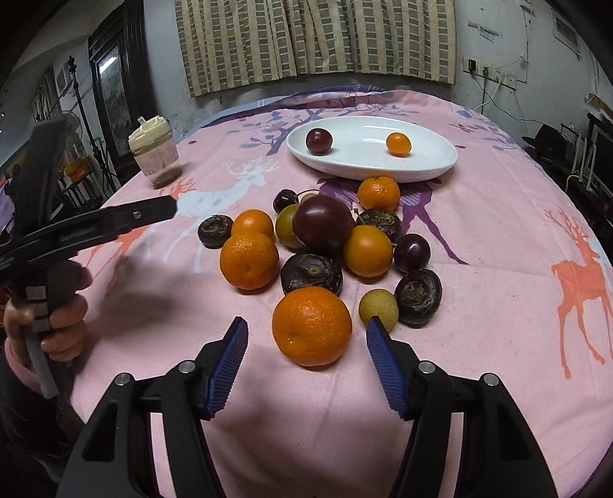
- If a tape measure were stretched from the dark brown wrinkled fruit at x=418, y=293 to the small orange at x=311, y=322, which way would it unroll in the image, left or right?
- Left.
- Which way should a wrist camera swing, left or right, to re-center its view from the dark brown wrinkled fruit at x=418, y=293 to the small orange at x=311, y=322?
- Left.
